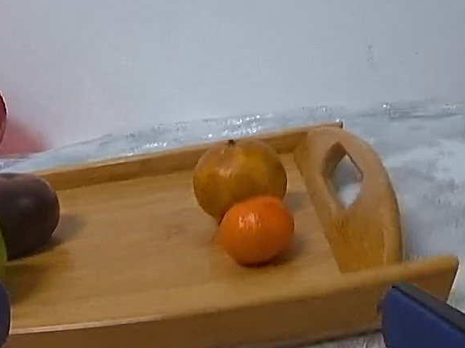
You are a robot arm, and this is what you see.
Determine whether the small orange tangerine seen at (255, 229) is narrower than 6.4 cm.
yes
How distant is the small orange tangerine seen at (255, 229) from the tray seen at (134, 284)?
approx. 6.9 cm
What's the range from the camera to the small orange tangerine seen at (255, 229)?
approx. 28.1 cm
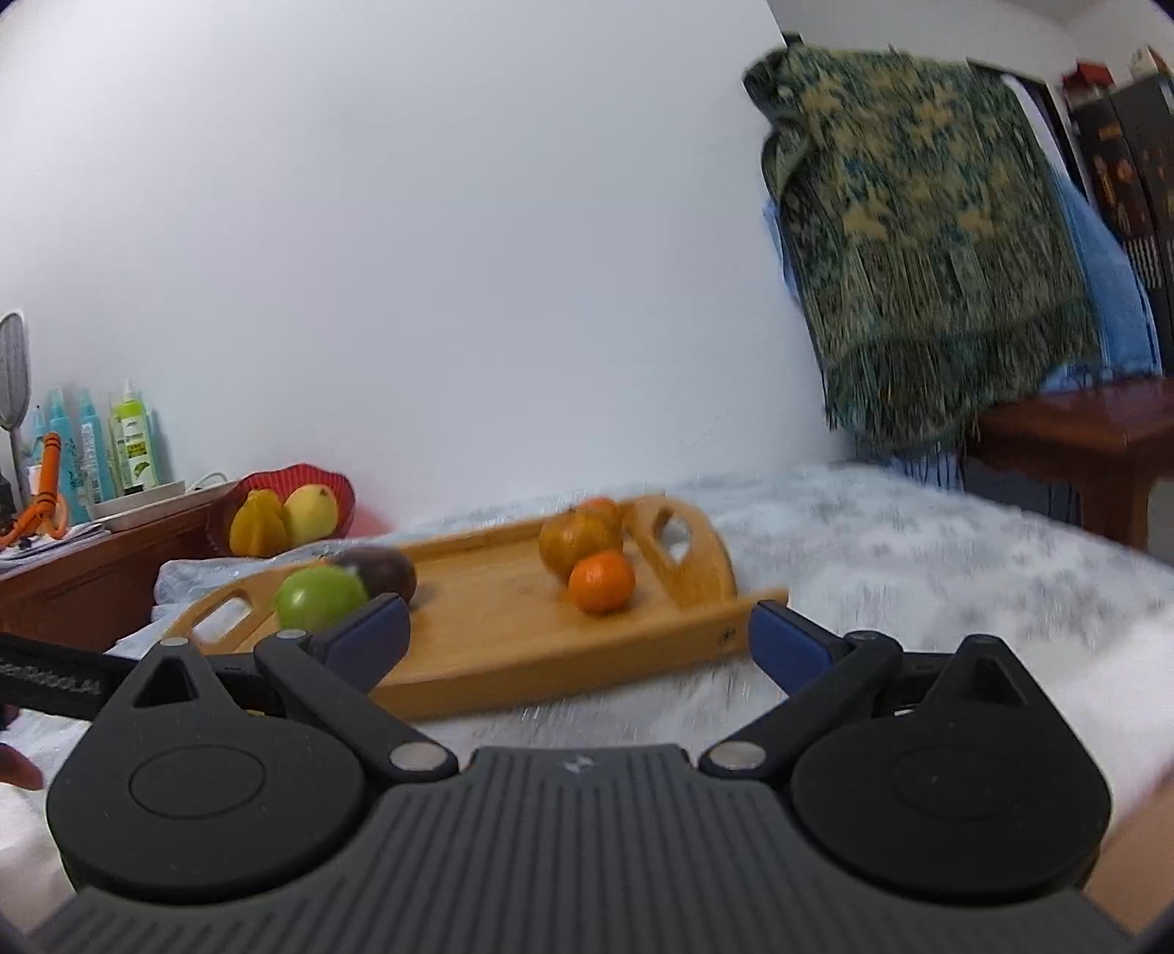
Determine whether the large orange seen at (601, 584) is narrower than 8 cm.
yes
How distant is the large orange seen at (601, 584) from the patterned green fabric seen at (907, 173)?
approx. 78.9 cm
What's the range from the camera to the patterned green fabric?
approx. 63.5 cm
